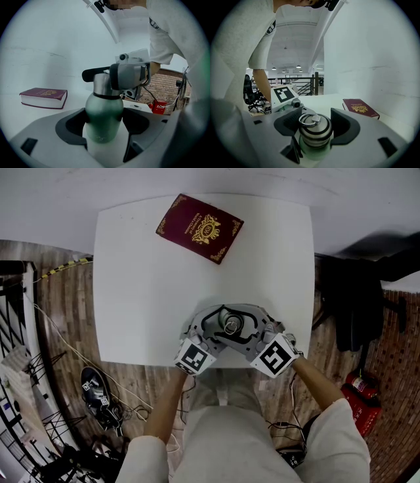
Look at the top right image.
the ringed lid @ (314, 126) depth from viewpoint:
0.2 ft.
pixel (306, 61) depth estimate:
16.4 ft.
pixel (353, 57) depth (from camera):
1.2 ft.
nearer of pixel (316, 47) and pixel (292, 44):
Pixel (316, 47).
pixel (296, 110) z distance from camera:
0.3 ft.
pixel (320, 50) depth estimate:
6.1 ft.
